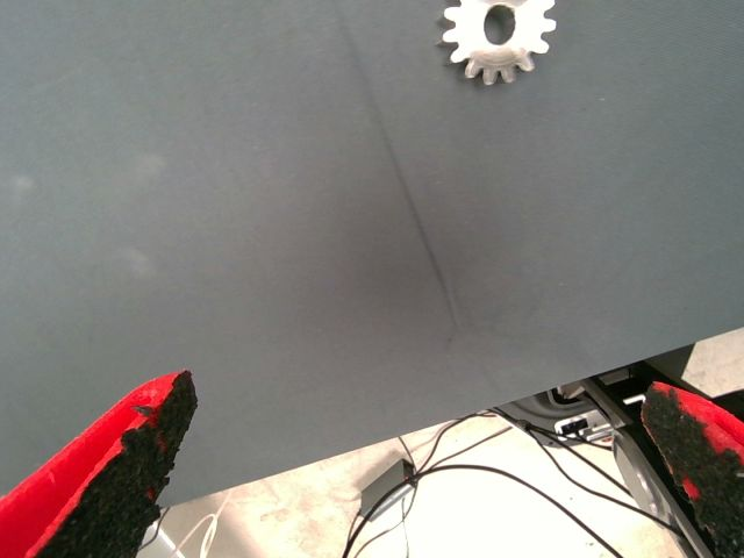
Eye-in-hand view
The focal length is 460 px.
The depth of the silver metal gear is 22.3 cm.
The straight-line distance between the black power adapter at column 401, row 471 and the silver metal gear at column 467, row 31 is 154.3 cm.
